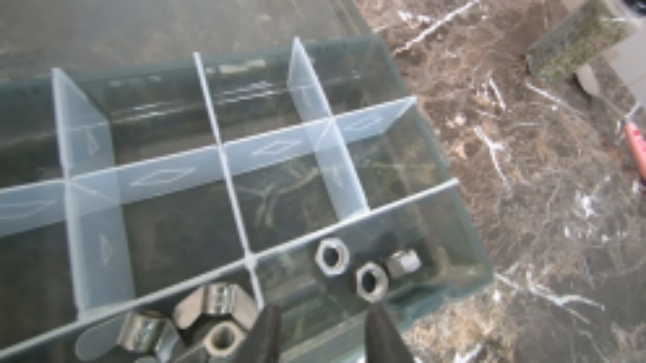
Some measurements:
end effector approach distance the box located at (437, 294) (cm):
5.0
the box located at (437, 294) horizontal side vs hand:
right
